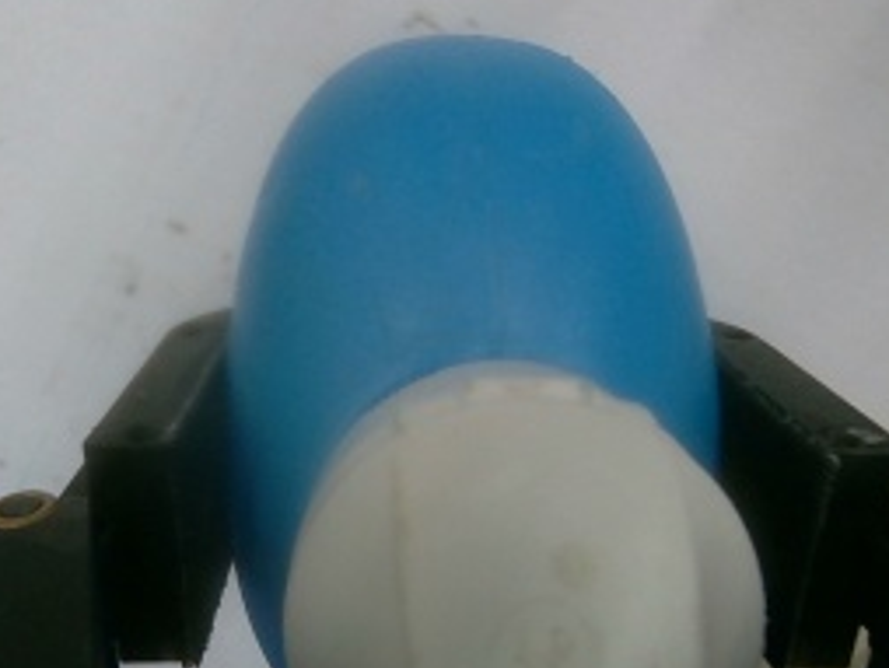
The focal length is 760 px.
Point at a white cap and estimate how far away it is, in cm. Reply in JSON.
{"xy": [523, 606], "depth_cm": 5.4}
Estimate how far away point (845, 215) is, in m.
0.286
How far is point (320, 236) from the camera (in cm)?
8.5
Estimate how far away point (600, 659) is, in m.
0.052
